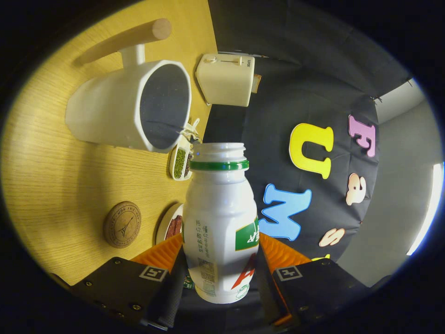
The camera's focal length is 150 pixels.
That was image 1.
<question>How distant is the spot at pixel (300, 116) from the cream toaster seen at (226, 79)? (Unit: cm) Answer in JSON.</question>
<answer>{"result_cm": 49.3}</answer>
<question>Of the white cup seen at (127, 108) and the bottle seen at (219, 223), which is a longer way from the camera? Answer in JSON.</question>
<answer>{"result": "bottle"}</answer>
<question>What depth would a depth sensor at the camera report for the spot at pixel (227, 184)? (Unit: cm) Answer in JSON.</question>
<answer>{"result_cm": 8.4}</answer>
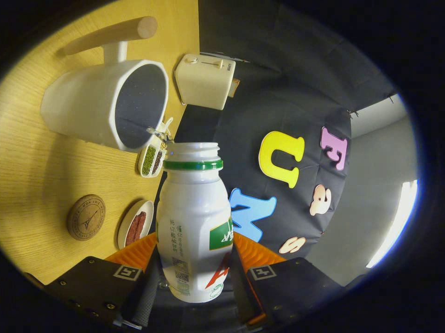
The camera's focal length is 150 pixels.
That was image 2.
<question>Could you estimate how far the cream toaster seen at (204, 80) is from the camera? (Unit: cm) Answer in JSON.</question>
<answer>{"result_cm": 32.7}</answer>
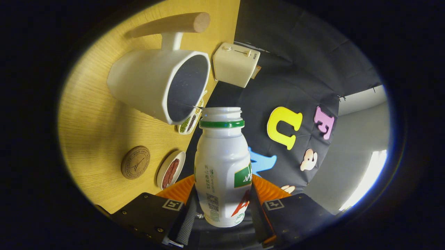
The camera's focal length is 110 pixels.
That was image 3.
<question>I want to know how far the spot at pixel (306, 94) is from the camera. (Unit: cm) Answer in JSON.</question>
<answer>{"result_cm": 66.9}</answer>
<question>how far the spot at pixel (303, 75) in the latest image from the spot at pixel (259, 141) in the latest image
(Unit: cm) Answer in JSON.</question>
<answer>{"result_cm": 70.9}</answer>
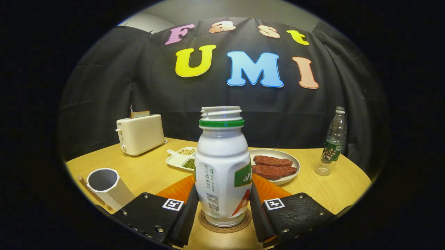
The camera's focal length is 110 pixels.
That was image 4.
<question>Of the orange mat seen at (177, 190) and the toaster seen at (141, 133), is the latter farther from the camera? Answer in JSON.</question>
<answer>{"result": true}</answer>
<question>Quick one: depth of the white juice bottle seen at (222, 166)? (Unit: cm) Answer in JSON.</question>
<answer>{"result_cm": 8.0}</answer>
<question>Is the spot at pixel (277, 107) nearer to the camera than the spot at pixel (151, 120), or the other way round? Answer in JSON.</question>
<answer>{"result": "spot at pixel (151, 120)"}</answer>
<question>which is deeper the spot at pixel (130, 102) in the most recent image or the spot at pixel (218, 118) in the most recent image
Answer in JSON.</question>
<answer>{"result": "spot at pixel (130, 102) in the most recent image"}</answer>
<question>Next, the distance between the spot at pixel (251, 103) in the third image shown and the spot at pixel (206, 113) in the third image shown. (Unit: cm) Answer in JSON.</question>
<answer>{"result_cm": 63.3}</answer>
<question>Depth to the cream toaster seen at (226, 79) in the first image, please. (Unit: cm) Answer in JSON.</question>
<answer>{"result_cm": 32.6}</answer>
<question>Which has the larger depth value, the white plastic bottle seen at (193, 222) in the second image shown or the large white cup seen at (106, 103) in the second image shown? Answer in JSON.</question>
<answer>{"result": "white plastic bottle"}</answer>
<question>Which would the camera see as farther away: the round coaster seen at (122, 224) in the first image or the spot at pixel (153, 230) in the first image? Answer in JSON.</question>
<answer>{"result": "spot at pixel (153, 230) in the first image"}</answer>
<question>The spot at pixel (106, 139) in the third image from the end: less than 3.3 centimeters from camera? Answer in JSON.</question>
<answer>{"result": false}</answer>
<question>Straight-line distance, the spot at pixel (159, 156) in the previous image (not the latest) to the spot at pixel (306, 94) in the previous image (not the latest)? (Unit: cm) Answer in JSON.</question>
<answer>{"result_cm": 98.5}</answer>
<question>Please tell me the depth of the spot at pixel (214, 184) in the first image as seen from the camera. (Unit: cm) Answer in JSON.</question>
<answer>{"result_cm": 8.4}</answer>
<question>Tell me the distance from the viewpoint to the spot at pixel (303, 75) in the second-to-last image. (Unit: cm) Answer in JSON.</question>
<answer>{"result_cm": 65.2}</answer>
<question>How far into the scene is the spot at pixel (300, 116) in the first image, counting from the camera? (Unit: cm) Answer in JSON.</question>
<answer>{"result_cm": 64.5}</answer>
